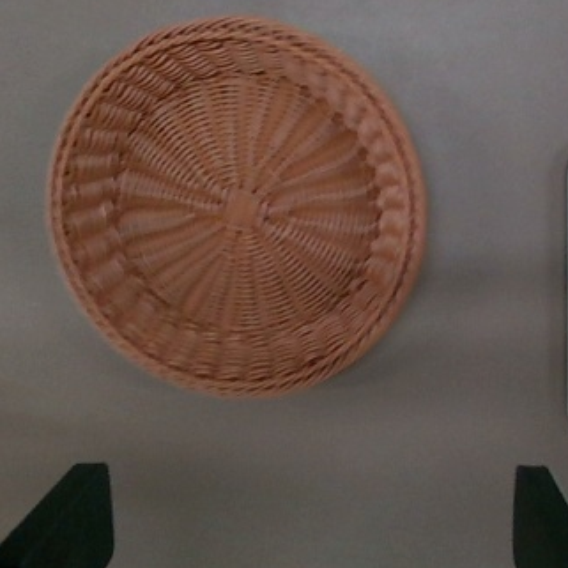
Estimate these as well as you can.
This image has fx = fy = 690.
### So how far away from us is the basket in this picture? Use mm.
558 millimeters

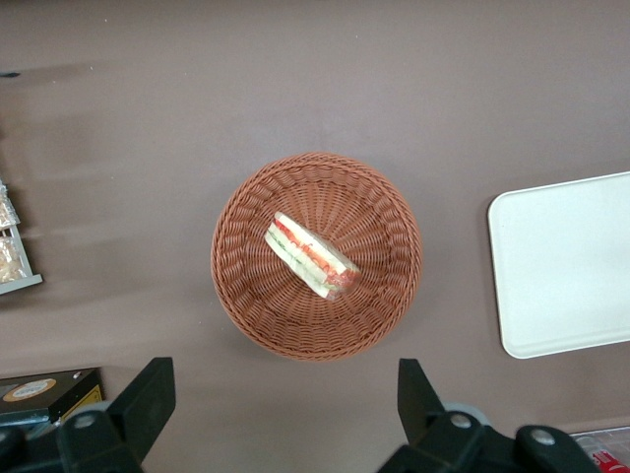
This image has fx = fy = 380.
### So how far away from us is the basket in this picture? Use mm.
560 millimeters

